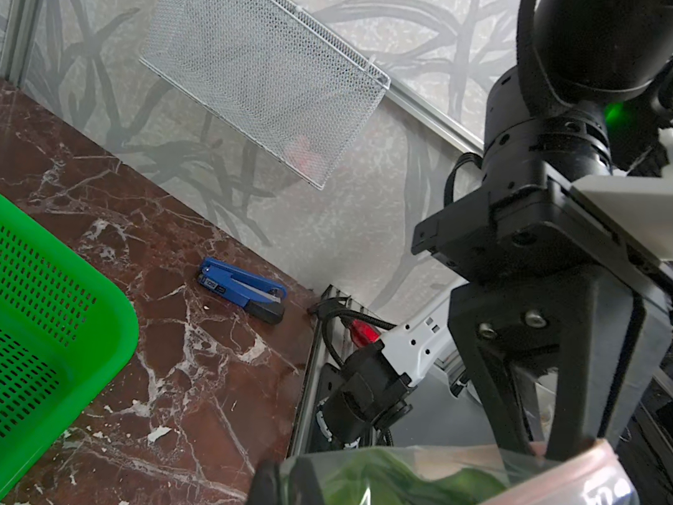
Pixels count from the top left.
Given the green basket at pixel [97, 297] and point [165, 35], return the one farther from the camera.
point [165, 35]
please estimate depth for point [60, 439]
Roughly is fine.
37 centimetres
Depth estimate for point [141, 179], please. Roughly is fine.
73 centimetres
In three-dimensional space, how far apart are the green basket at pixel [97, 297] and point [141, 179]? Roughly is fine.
39 centimetres
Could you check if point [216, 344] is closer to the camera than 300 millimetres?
no
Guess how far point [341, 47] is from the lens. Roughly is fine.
65 centimetres
